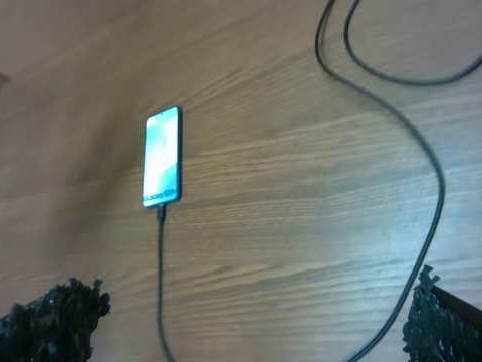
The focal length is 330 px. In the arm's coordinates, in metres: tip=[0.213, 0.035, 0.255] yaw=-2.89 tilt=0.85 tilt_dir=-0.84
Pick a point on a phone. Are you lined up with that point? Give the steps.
Phone: at (162, 161)
Where the gripper would land if it went straight down: (382, 286)
Gap right in the image: about -0.309 m
Gap up in the image: about 0.182 m
Image right, in the arm's axes = (cos(yaw), sin(yaw)) = (cos(-2.89), sin(-2.89)) = (-0.969, -0.249)
Image up, in the arm's axes = (-sin(yaw), cos(yaw)) = (0.249, -0.969)
Move = gap right * image right + gap up * image up = -0.309 * (-0.969, -0.249) + 0.182 * (0.249, -0.969) = (0.345, -0.099) m
Goal = tip + move = (0.213, 0.035) + (0.345, -0.099) = (0.558, -0.064) m
Length of the move = sqrt(0.345^2 + (-0.099)^2) = 0.359 m
Lined up (within 0.02 m)? 0.359 >= 0.02, so no
